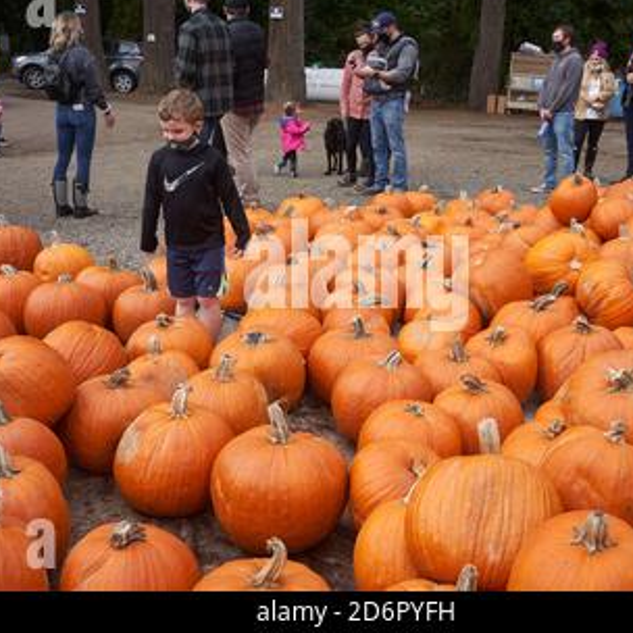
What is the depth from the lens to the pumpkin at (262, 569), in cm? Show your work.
Edge pixels: (193, 587), (330, 587)
Real size across the line of sight ≈ 38.0 cm
Size in pixels = 330 − 193 = 137 px
Focal length ≈ 850 px
Depth = focal length × real size / size in pixels = 850 × 38.0 / 137 = 235.8 cm
